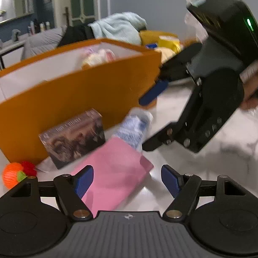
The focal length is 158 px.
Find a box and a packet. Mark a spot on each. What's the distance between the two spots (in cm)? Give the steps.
Box: pixel (69, 107), depth: about 20.9 cm
Packet: pixel (134, 128), depth: about 24.1 cm
Difference in the image plane: about 9.7 cm
Depth difference = 24.1 - 20.9 = 3.2 cm
Total distance = sqrt(difference in the image plane^2 + depth difference^2) = sqrt(9.7^2 + 3.2^2) = 10.2 cm
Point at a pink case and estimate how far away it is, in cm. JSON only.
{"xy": [114, 177], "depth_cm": 18.8}
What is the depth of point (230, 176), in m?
0.199
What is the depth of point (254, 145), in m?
0.243
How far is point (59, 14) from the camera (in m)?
1.361
